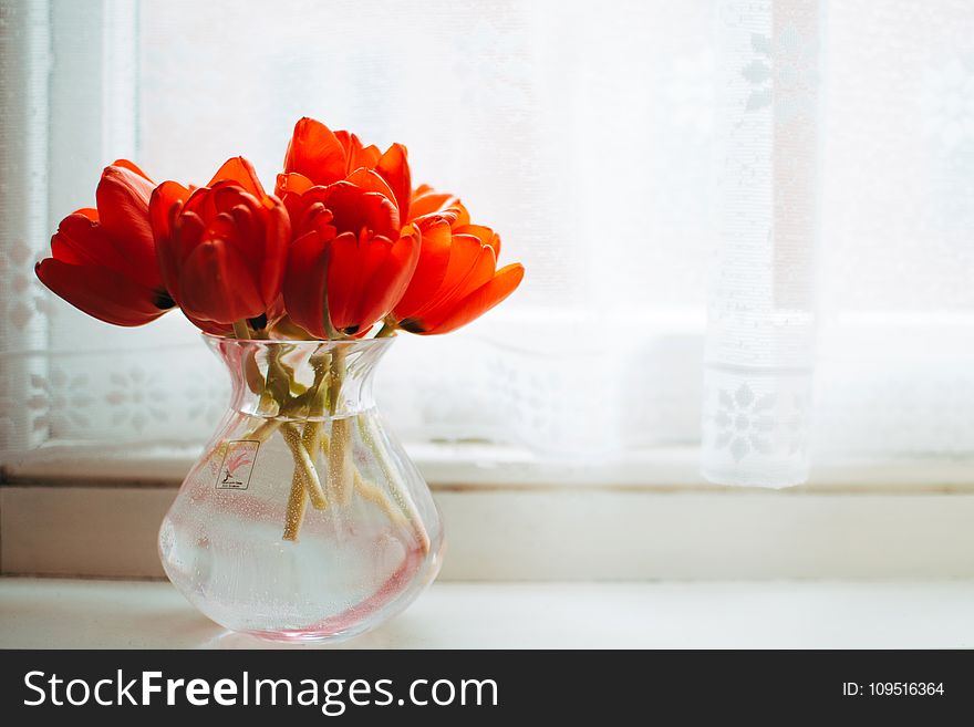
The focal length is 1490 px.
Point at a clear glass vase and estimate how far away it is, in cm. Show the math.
Location: (301, 499)
Endpoints: (299, 639), (303, 342)
Apparent span = √((303 − 299)² + (639 − 342)²) = 297 px
Physical span ≈ 12.7 cm
Depth = focal length × physical span ÷ apparent span = 1490 × 12.7 ÷ 297 = 63.7 cm
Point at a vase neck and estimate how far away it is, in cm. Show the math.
Location: (301, 375)
Endpoints: (230, 375), (372, 377)
Apparent span = √((372 − 230)² + (377 − 375)²) = 142 px
Physical span ≈ 6.1 cm
Depth = focal length × physical span ÷ apparent span = 1490 × 6.1 ÷ 142 = 64.0 cm
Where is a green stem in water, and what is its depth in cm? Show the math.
Location: (339, 434)
Endpoints: (337, 346), (341, 504)
Apparent span = √((341 − 337)² + (504 − 346)²) = 158 px
Physical span ≈ 6.8 cm
Depth = focal length × physical span ÷ apparent span = 1490 × 6.8 ÷ 158 = 64.1 cm
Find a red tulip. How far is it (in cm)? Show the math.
Location: (223, 246)
Endpoints: (211, 179), (236, 321)
Apparent span = √((236 − 211)² + (321 − 179)²) = 144 px
Physical span ≈ 5.7 cm
Depth = focal length × physical span ÷ apparent span = 1490 × 5.7 ÷ 144 = 59.0 cm
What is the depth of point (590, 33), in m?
0.730
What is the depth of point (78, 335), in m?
0.754
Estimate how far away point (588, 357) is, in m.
0.743
